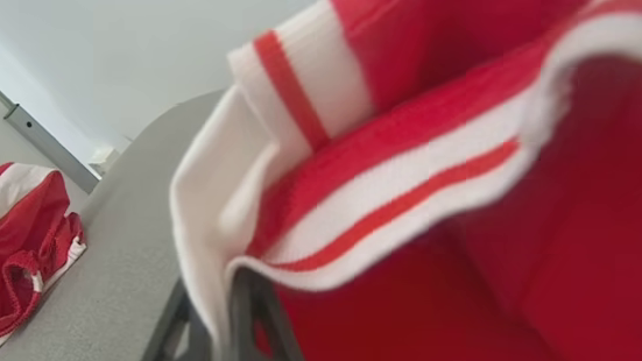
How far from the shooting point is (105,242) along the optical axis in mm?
483

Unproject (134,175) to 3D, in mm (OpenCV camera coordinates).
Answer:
(-185, -6, 549)

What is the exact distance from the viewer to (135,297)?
0.39m

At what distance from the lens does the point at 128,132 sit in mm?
1068

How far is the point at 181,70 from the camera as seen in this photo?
849 millimetres

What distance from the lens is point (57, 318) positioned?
1.466ft

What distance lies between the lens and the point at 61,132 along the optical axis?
3.751ft

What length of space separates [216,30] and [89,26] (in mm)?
254

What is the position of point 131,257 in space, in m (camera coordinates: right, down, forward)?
(-0.150, 0.061, 0.434)

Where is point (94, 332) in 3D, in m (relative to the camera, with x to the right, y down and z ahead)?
(-0.167, 0.112, 0.398)

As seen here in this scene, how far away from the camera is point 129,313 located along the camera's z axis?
0.39m

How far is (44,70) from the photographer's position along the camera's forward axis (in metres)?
1.03

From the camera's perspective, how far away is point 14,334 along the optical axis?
1.584 feet
